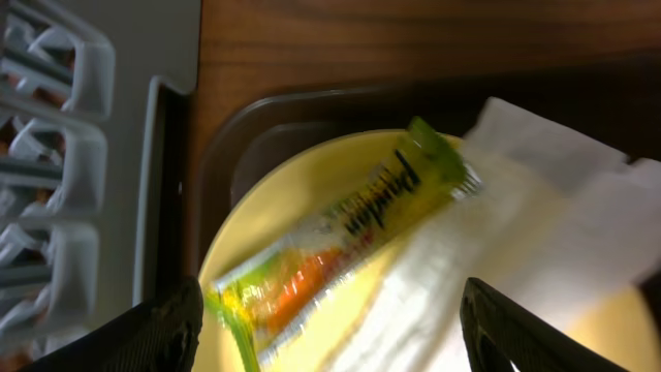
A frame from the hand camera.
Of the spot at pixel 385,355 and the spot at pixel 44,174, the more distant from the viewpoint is the spot at pixel 385,355.
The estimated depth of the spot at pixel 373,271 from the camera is 16cm.
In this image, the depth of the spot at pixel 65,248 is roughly 13cm.
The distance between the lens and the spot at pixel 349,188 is 16cm.
